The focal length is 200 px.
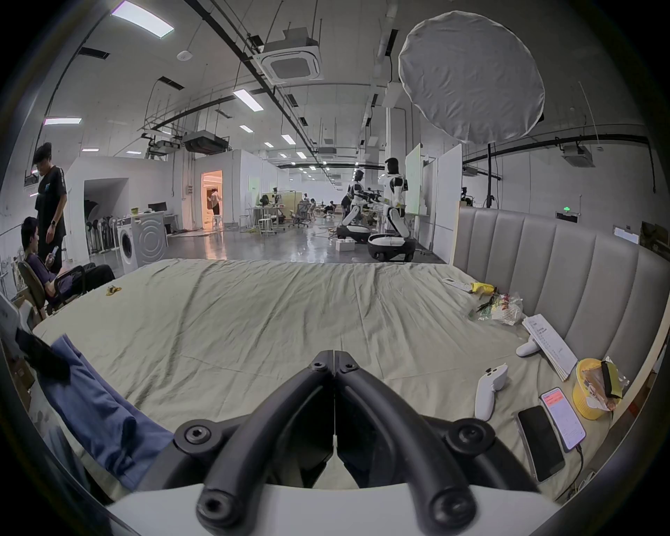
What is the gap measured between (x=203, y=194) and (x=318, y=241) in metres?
5.365

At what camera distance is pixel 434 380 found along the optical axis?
0.314m

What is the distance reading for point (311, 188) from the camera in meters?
6.949

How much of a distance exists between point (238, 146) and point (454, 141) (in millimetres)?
7960

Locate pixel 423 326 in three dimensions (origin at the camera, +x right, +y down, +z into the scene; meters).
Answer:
(0.241, 0.158, 0.494)

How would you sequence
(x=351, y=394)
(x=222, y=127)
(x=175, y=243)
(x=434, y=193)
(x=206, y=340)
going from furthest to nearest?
(x=222, y=127), (x=175, y=243), (x=434, y=193), (x=206, y=340), (x=351, y=394)

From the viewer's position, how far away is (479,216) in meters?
0.766

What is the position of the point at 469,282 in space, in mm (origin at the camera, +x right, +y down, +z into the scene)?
(604, 65, 758)

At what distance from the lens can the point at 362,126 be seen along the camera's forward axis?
19.819 feet

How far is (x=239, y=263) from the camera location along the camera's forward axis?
3.336ft

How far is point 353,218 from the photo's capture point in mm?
4147

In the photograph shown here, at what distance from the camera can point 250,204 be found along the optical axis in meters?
6.633

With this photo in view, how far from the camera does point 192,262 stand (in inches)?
39.74

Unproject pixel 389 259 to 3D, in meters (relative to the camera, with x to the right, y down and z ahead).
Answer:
(0.799, -0.135, 2.827)

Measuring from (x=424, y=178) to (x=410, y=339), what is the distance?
4164 millimetres

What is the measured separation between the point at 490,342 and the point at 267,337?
0.572m

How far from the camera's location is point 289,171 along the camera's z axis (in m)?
6.902

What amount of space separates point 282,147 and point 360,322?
8.283 m

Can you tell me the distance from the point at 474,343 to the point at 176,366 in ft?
2.289

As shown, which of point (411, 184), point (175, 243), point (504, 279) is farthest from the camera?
point (175, 243)

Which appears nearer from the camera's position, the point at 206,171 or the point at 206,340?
the point at 206,340

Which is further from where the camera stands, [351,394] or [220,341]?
[220,341]
